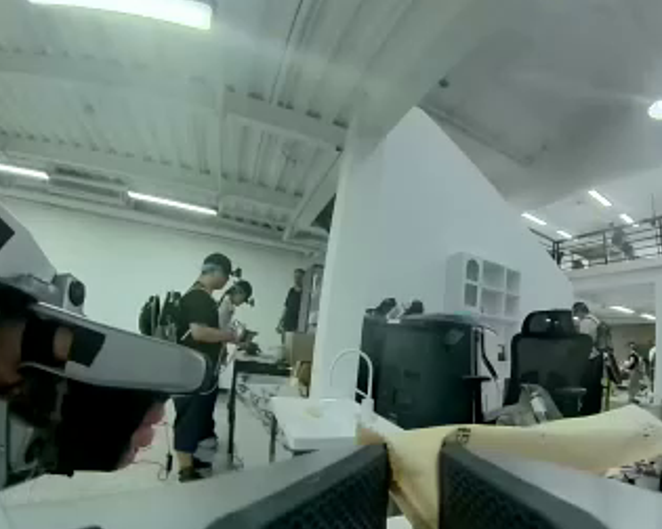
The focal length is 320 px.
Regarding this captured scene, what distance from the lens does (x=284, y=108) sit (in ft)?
8.747

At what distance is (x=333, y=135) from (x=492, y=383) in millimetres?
2378

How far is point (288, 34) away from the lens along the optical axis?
1.921 meters

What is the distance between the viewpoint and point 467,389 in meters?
1.645

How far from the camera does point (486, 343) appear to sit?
5.837ft

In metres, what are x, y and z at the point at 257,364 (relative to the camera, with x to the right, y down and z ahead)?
(-0.680, 0.877, 2.825)

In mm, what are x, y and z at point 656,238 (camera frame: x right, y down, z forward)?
(6351, -691, 4209)

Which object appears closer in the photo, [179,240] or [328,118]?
[328,118]

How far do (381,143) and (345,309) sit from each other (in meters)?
1.294

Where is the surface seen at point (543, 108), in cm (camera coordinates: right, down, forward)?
(409.0, -333.6, 517.0)

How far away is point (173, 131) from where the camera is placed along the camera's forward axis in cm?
333.8

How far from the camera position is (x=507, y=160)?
698.7 centimetres

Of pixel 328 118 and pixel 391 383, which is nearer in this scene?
pixel 391 383

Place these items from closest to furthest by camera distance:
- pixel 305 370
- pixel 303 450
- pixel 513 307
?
pixel 303 450, pixel 305 370, pixel 513 307

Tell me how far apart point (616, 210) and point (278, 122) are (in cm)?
746.5

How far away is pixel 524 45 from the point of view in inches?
159.66

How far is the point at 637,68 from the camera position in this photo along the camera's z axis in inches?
130.80

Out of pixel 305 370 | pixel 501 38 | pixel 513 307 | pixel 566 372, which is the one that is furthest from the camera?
pixel 501 38

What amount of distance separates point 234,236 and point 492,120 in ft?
18.778

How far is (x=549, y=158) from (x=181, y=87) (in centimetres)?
757.6

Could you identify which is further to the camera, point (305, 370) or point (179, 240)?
point (179, 240)

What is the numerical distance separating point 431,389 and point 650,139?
695.3cm

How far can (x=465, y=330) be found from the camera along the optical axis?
1.725m
